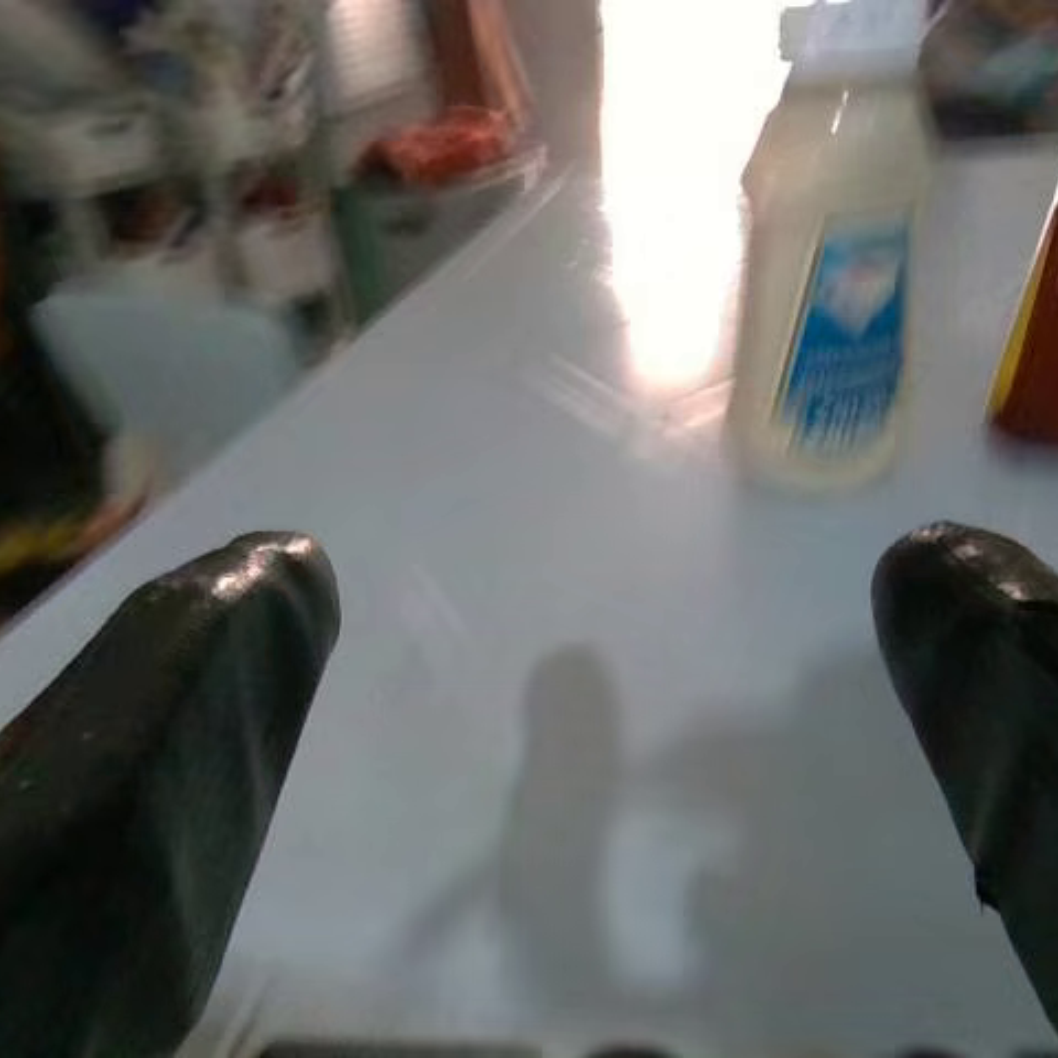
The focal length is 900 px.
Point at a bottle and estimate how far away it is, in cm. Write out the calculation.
Pixel: (838, 170)
Endpoints: (751, 230), (911, 250)
Size in pixels = sqrt((911 - 751)^2 + (250 - 230)^2) = 161 px
Actual size: about 4.2 cm
Depth = focal length * actual size / size in pixels = 900 * 4.2 / 161 = 23.5 cm
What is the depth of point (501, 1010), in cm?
16.4
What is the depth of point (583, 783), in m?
0.201
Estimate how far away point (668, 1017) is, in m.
0.157
